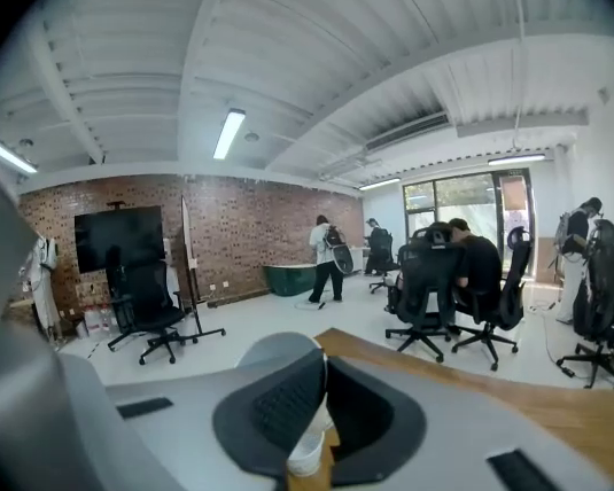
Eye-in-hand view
1. Do you see a brick wall anywhere? Return JSON.
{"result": true}
2. What depth does the camera see pixel (466, 312) at in feet? Round it. Return JSON.
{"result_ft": 3}
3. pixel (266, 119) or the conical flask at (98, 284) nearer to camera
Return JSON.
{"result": null}
